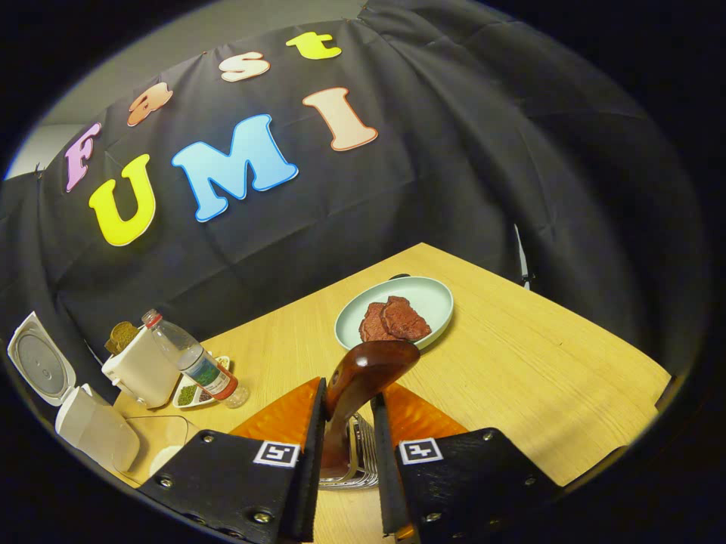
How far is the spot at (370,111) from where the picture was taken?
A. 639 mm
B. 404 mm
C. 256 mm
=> A.
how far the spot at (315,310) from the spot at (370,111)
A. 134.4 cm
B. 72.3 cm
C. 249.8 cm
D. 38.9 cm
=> B.
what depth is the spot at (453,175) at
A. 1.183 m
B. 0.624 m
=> B.
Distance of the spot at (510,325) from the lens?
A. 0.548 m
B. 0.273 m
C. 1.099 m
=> B.
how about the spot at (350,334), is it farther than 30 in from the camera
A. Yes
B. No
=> B.
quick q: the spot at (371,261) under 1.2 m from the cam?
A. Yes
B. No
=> A.
